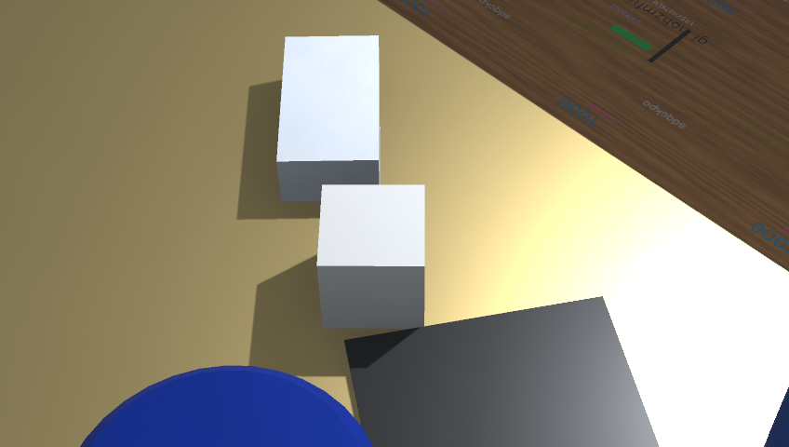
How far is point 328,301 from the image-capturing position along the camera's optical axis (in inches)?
16.86

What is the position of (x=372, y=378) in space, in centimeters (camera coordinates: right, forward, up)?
(-0.7, 42.4, -5.2)

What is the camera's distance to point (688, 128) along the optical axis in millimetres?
1406

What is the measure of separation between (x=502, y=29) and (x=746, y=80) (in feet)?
0.95

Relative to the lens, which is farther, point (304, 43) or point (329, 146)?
point (304, 43)

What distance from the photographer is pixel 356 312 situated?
43.3 centimetres

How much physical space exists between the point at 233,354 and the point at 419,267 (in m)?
0.07

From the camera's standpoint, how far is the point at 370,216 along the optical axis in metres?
0.43

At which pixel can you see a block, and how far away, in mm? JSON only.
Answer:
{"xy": [328, 115], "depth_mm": 476}

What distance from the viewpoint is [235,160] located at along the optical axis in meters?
0.49

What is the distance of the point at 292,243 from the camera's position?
0.47m

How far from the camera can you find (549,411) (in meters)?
0.41

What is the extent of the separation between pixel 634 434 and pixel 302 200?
0.15 meters

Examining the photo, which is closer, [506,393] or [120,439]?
[120,439]

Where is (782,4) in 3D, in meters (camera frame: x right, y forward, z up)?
(0.474, 1.537, 0.267)

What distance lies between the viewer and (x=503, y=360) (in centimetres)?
42.8

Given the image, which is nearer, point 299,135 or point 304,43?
point 299,135

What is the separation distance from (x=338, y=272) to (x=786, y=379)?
0.510 feet
